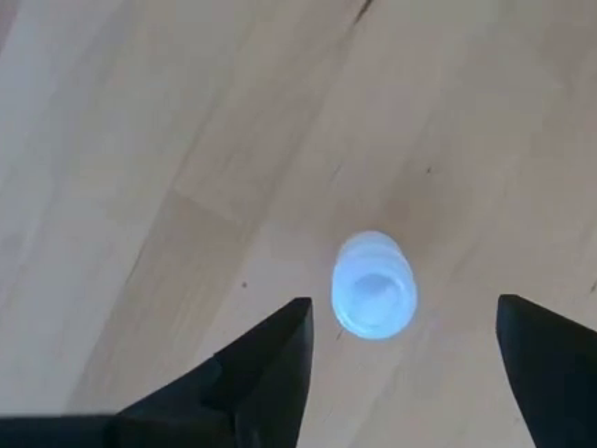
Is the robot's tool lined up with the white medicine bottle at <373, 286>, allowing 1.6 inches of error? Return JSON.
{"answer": true}

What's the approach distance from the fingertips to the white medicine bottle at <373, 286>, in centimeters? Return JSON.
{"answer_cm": 4.7}

